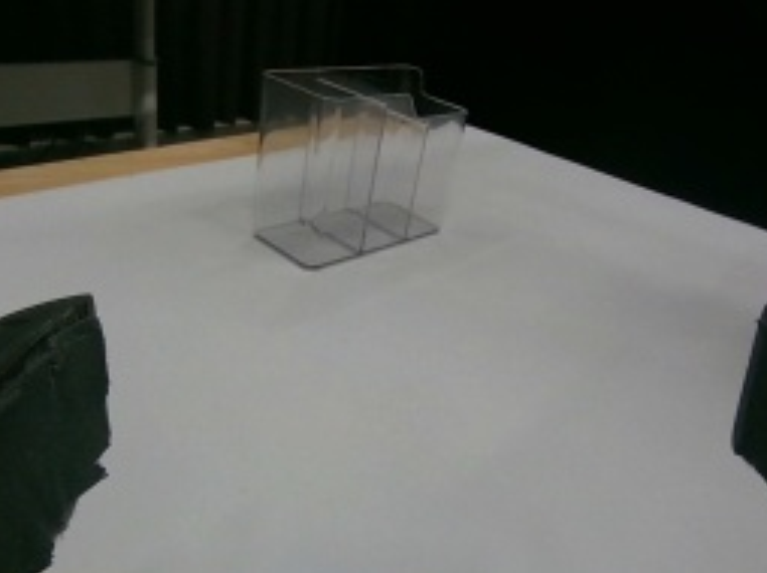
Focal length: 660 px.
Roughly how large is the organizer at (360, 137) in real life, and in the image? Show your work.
Real span ≈ 12.1 cm
Edge pixels: (359, 67), (359, 254)
Span in the image = 254 - 67 = 187 px
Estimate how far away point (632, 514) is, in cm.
25.5
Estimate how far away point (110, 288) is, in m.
0.34
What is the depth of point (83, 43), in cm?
193.9
